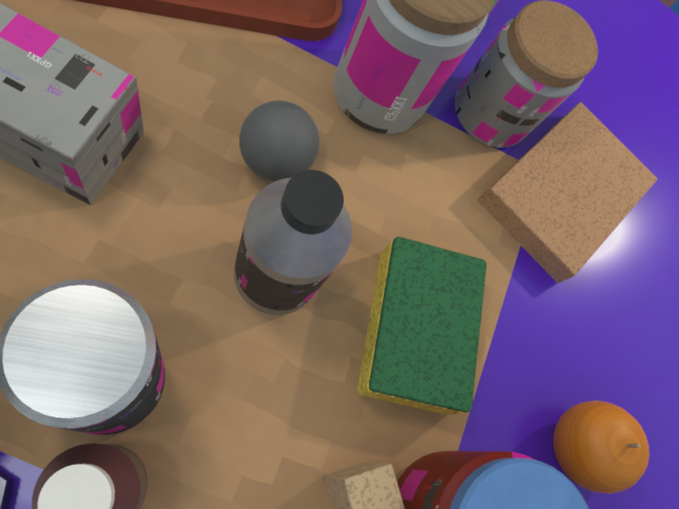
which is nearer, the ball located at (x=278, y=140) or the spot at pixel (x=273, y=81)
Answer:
The ball located at (x=278, y=140), it seems.
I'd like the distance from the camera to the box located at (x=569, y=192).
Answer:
I'd say 470 mm.
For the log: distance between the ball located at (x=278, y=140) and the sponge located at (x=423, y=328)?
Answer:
Somewhere around 158 mm.
